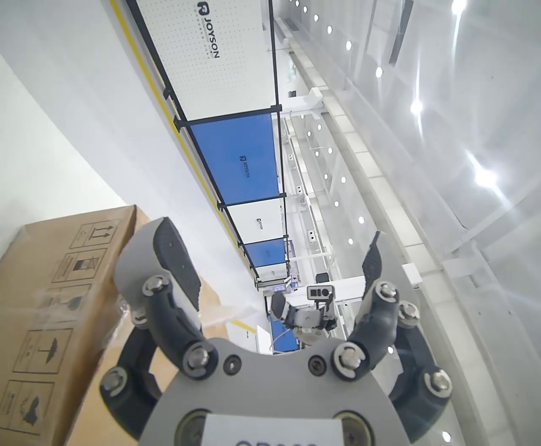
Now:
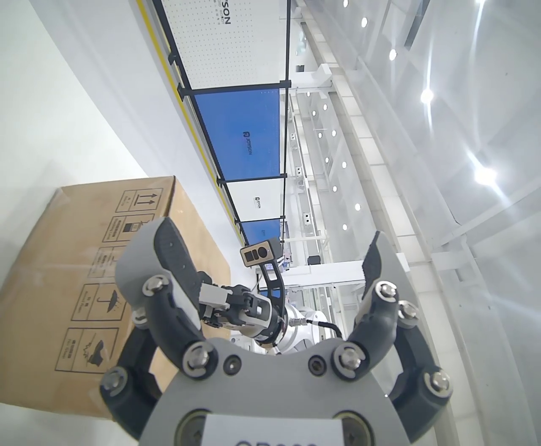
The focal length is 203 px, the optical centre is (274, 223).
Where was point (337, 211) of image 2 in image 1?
[340, 226]
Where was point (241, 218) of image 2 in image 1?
[245, 241]
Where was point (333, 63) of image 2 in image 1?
[323, 86]
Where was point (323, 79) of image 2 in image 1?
[314, 101]
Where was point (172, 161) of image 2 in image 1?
[171, 192]
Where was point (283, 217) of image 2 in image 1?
[286, 236]
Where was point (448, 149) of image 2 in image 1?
[445, 155]
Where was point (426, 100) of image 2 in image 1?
[416, 111]
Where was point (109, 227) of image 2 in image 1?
[61, 266]
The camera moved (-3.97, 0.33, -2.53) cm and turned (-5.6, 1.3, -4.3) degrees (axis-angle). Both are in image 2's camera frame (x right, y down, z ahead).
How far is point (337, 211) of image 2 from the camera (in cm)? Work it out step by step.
Match in image 1: (340, 226)
Lens distortion: small
Corrected for the turn = (340, 226) rotated by (5.6, -1.3, 4.3) degrees = (335, 211)
Parallax in x = 335 - 337 = -2 px, too small to triangulate
Estimated depth: about 768.9 cm
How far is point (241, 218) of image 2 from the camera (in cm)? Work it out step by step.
Match in image 1: (245, 241)
Lens distortion: small
Corrected for the turn = (245, 241) rotated by (5.6, -1.3, 4.3) degrees = (240, 219)
Parallax in x = 240 - 241 = -1 px, too small to triangulate
Estimated depth: about 452.4 cm
